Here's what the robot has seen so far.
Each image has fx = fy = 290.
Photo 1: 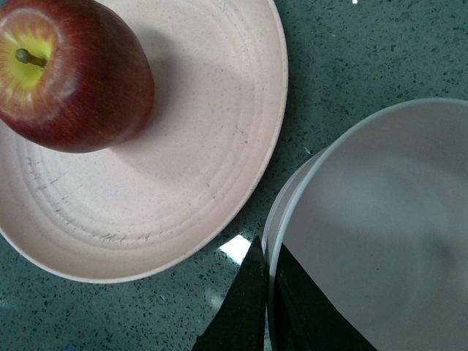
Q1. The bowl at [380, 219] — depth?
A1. 5.7 inches

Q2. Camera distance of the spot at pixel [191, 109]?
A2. 7.2 inches

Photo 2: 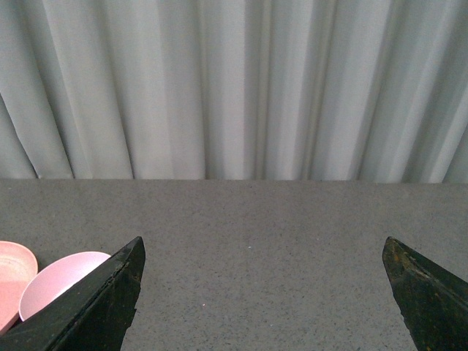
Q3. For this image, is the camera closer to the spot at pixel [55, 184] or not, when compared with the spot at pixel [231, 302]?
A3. no

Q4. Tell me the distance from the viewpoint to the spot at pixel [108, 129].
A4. 24.5 inches

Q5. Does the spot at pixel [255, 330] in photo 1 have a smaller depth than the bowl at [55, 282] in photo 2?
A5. yes

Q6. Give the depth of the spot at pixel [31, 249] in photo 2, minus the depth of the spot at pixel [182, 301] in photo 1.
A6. 12.6 inches

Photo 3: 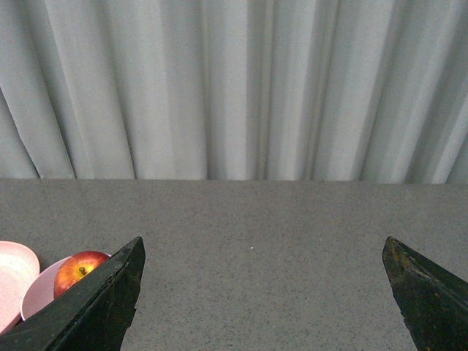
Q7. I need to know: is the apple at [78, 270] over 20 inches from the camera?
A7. no

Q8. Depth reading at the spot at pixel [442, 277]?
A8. 3.0 inches

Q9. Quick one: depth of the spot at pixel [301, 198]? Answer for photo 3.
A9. 25.0 inches

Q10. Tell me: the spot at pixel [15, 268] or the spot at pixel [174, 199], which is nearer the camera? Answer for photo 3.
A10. the spot at pixel [15, 268]

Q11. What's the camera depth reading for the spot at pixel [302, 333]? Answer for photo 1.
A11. 2.5 inches

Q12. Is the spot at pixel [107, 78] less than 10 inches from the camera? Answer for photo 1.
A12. yes

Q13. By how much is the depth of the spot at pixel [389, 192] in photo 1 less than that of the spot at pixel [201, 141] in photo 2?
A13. 20.6 inches

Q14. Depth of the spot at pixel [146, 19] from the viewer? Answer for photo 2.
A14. 20.3 inches

